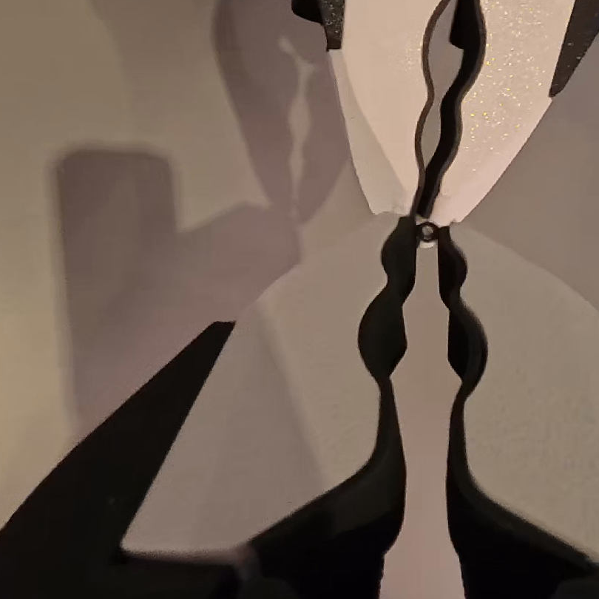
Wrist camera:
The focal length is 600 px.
Operator: From the camera, how far is the point at <252, 339>?
Robot: Around 0.095 m.
Operator: In this picture, how far from the camera is the point at <407, 220>?
Robot: Around 0.120 m.
Operator: what is distance of the point at <46, 256> to the camera
Robot: Around 0.292 m.
Operator: At what distance from the camera does the point at <337, 234> appear?
Robot: Around 0.345 m.
Operator: How long would a straight line from the point at <337, 234> to the point at <63, 228> be?
Robot: Around 0.135 m.
Operator: Find the depth of the point at <63, 228>.
Robot: Around 0.294 m.
Operator: Tell me how far into the scene the point at <494, 318> sits, measured from the camera.
Robot: Around 0.091 m.
